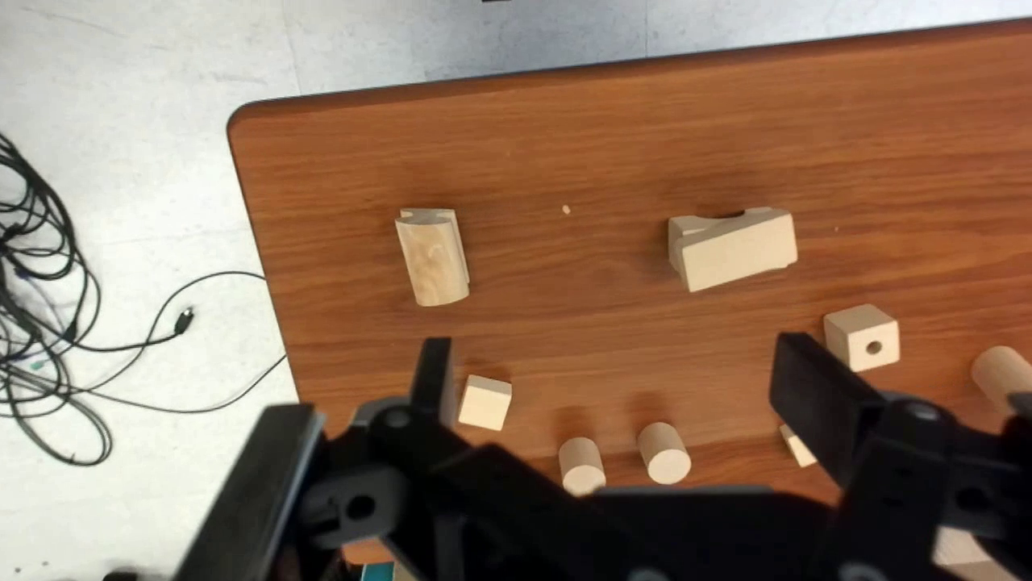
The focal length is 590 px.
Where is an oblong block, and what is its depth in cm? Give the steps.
Location: (664, 454)
Opposite edges: (645, 462), (682, 444)
Apparent size = √((682 − 645)² + (462 − 444)²) = 41 px
Physical size ≈ 2.7 cm
Depth = focal length × physical size ÷ apparent size = 590 × 2.7 ÷ 41 = 38.9 cm
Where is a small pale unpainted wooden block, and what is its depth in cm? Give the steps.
Location: (488, 392)
Opposite edges: (480, 426), (491, 379)
Apparent size = √((491 − 480)² + (426 − 379)²) = 48 px
Physical size ≈ 3.3 cm
Depth = focal length × physical size ÷ apparent size = 590 × 3.3 ÷ 48 = 40.6 cm
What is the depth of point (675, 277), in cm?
37.3
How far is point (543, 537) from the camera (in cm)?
7.9
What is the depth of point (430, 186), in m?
0.35
